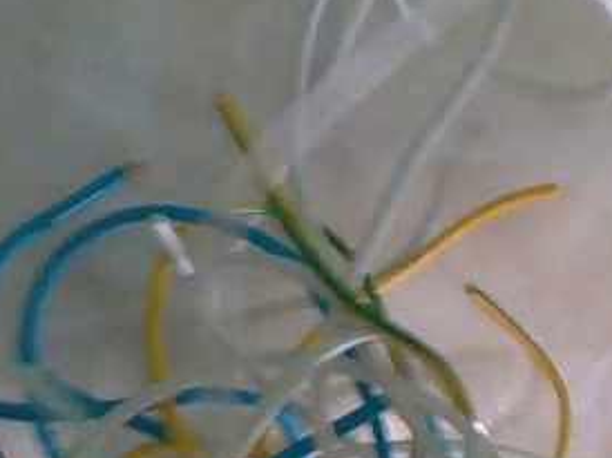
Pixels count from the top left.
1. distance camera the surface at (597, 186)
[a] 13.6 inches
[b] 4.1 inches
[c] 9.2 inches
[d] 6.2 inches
d
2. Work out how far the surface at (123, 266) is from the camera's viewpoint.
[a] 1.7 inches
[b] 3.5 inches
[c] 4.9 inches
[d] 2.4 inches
c
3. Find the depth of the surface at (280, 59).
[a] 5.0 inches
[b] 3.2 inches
a
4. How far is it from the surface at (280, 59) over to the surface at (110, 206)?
1.2 inches
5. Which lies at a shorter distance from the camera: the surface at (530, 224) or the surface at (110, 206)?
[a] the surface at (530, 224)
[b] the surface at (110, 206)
b
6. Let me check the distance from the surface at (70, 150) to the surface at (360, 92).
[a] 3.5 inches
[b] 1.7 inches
b
